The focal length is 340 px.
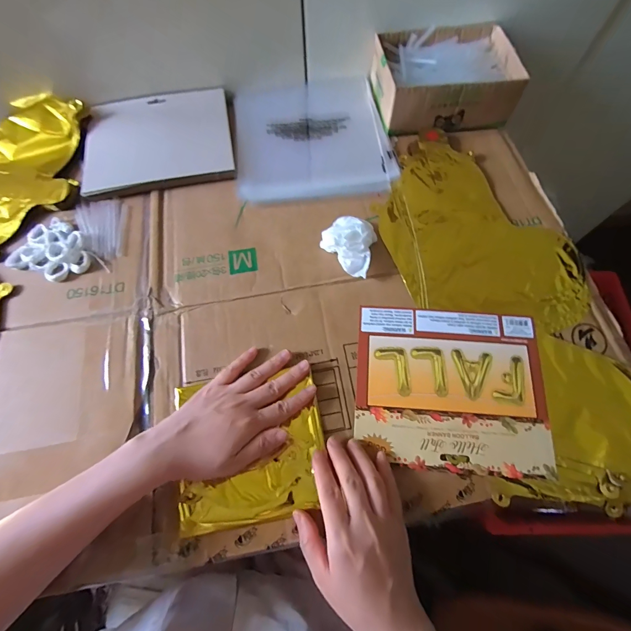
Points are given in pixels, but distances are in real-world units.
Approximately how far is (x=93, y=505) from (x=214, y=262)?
0.259 meters

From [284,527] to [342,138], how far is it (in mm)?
480

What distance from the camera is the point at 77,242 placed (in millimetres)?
417

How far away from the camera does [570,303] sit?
15.17 inches

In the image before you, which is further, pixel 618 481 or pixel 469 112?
pixel 469 112

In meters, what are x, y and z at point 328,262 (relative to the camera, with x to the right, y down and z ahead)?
(0.016, -0.064, 0.406)

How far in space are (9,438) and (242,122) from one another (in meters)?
0.473

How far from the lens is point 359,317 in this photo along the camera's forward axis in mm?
379

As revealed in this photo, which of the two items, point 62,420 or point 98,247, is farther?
point 98,247

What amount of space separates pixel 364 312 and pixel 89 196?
0.382 metres

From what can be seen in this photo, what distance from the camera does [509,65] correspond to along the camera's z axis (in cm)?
45.8

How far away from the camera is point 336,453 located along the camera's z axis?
0.318 metres

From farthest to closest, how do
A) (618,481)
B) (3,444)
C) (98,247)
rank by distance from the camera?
(98,247) → (3,444) → (618,481)

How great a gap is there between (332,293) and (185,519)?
0.263 metres

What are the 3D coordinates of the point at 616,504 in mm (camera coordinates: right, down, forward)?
(287, 179, 319)

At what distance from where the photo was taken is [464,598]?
0.587m

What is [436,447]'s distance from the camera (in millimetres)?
331

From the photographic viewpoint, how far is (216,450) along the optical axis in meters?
0.296

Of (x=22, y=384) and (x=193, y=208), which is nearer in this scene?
(x=22, y=384)

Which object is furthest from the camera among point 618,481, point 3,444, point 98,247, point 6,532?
point 98,247

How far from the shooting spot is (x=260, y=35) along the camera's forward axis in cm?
52.3

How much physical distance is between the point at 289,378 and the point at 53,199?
15.09 inches

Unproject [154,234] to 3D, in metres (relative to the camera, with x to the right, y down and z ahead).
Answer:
(-0.203, -0.104, 0.430)
